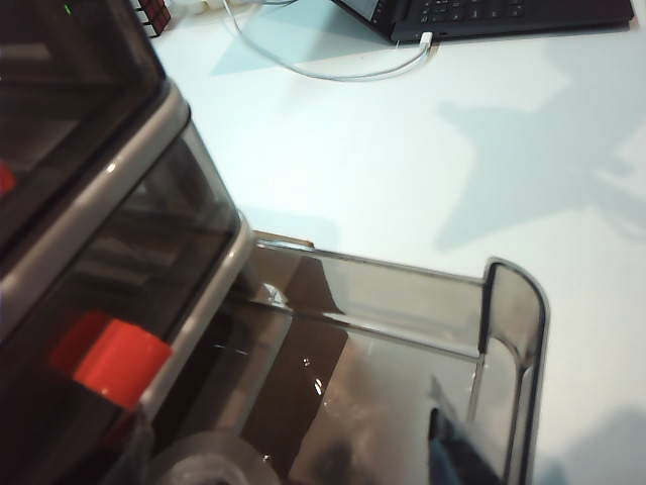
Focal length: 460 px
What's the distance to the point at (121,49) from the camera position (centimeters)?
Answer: 10.6 centimeters
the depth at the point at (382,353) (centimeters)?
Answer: 27.1 centimeters
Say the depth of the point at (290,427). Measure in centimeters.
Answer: 23.3 centimeters
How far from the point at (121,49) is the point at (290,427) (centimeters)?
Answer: 18.9 centimeters
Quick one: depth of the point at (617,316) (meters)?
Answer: 0.254 meters
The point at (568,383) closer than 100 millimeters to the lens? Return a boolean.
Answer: false
